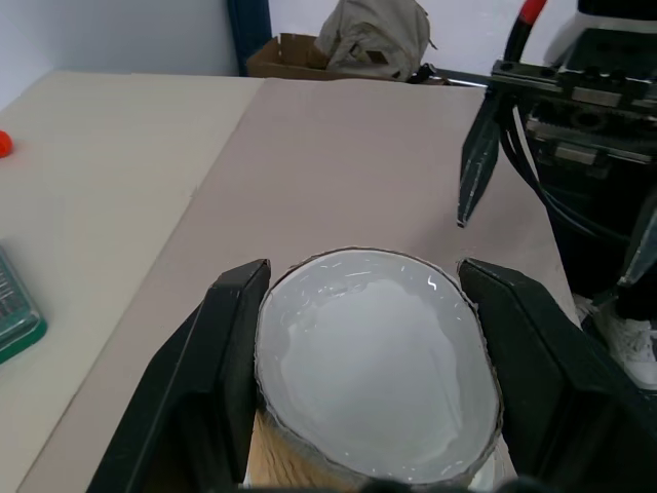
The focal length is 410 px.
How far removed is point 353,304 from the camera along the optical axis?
9.0 cm

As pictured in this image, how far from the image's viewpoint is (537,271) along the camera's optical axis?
36.4 centimetres

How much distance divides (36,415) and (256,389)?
12.52 inches

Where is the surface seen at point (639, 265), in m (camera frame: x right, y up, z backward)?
(0.108, -0.006, -0.140)

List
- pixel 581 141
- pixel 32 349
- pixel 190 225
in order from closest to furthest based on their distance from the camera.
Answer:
pixel 581 141 < pixel 32 349 < pixel 190 225

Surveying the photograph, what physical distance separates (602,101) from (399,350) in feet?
0.473

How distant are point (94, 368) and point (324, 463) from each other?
0.326m

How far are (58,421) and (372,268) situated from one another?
0.317m

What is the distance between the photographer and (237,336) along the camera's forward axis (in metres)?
0.072

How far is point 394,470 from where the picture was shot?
6.5 cm

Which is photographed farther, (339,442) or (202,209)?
(202,209)

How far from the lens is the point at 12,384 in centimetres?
31.8

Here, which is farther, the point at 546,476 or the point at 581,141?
the point at 581,141

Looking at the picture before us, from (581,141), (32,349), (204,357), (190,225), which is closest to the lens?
(204,357)

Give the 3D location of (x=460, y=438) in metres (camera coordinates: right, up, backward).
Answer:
(0.023, -0.033, -0.071)

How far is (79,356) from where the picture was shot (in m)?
0.333

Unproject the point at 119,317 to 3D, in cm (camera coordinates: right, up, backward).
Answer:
(-18.7, -6.1, -35.8)

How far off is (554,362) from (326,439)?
0.128 ft

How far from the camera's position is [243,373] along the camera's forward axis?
7.3 centimetres

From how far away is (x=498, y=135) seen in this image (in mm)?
180

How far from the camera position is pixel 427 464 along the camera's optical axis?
6.7 centimetres

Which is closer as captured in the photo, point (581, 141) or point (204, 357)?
point (204, 357)

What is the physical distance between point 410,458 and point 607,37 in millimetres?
185
